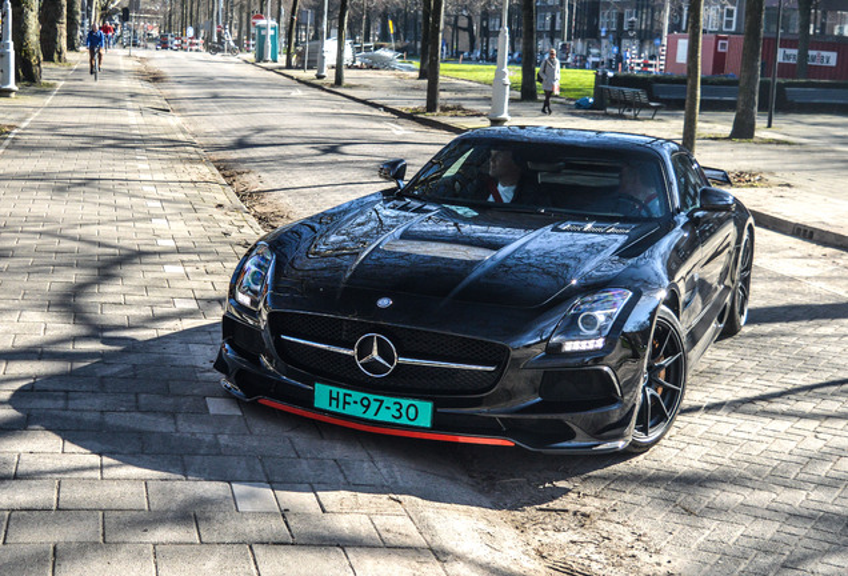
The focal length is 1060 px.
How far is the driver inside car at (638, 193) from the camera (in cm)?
595.7
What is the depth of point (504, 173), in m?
6.148
